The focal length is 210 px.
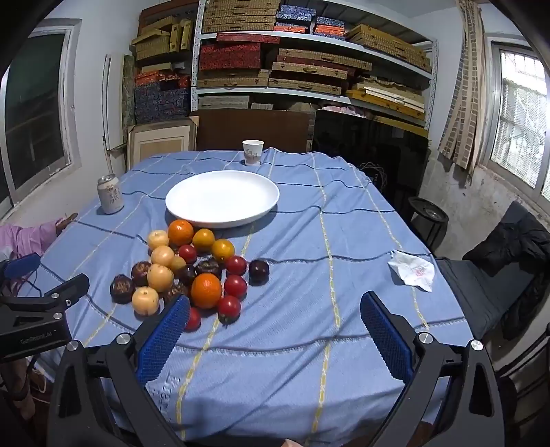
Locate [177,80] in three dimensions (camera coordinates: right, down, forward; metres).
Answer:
(-0.857, -1.340, 1.332)

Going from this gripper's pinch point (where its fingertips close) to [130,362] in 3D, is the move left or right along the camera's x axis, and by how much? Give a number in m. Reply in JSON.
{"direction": "left", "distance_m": 0.052}

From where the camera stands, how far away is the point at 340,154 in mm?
1415

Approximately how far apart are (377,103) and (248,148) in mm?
1217

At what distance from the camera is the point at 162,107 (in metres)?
1.335

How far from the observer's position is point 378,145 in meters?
1.357

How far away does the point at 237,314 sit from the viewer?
0.801 ft

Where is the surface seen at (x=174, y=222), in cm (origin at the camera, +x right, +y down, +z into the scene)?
(-17.9, -2.2, 34.3)

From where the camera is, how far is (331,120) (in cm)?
128.5

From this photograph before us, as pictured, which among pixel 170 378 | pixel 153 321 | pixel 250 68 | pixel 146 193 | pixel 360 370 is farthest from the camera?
pixel 250 68

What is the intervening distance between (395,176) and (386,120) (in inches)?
18.16

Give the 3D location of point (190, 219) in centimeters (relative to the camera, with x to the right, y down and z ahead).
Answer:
(-15.4, -2.7, 35.6)

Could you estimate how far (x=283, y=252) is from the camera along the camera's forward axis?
36.4 centimetres

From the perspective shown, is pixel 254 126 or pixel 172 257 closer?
pixel 172 257

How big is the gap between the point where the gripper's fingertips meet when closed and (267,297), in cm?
16.3

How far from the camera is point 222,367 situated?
188 millimetres

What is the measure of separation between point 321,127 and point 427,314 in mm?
1382

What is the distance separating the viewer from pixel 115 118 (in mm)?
1130

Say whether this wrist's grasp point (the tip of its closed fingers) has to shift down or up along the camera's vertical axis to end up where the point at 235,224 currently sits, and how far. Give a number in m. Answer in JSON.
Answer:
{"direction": "up", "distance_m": 0.055}

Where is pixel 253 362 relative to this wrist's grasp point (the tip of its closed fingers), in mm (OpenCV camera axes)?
(-25, 101, 68)

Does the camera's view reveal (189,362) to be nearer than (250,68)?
Yes

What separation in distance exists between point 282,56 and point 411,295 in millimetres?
1621

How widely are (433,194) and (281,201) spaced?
1610 millimetres

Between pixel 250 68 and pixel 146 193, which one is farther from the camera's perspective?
pixel 250 68

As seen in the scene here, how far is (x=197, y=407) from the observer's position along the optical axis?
14.5 cm

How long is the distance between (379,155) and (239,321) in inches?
62.39

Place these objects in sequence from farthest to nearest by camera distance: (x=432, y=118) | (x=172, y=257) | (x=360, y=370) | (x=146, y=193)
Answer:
(x=432, y=118)
(x=146, y=193)
(x=172, y=257)
(x=360, y=370)
